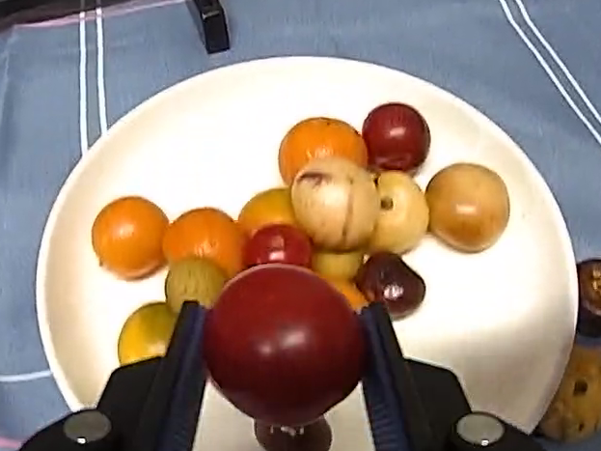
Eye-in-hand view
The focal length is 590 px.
right or left: where does the white plate near (108,171) have to go to get to the round red fruit near (282,337)?
Answer: right
To end up at the brown speckled fruit near (581,395), should the white plate near (108,171) be nudged left or right?
Answer: right
Is the round red fruit near (282,337) narrow enough to fit between fingers that open to 52 millimeters? Yes or no?
Answer: Yes
To drag the white plate near (108,171) across to the round red fruit near (282,337), does it go up or down in the image?
Answer: down
As seen in the frame, should the brown speckled fruit near (581,395) be carried up or down to reach the white plate near (108,171)?
Answer: up
Seen from the camera, does the round red fruit near (282,337) have to move closer or farther to get over to the brown speckled fruit near (581,395)?
Answer: farther
If someone dragged the white plate near (108,171) to the round red fruit near (282,337), would that drag bring the object closer to the camera or farther from it?
Answer: closer
